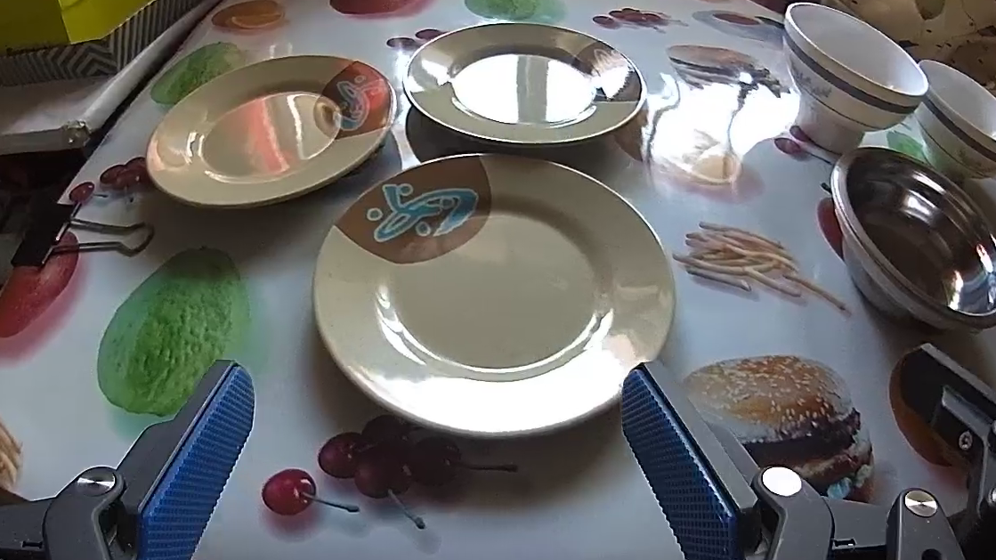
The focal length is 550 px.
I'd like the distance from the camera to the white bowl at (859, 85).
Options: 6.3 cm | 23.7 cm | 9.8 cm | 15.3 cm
23.7 cm
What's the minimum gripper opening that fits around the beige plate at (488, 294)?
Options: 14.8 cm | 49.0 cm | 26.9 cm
14.8 cm
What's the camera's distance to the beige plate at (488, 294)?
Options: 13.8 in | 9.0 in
9.0 in
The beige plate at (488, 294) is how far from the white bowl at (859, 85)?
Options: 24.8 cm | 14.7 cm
24.8 cm
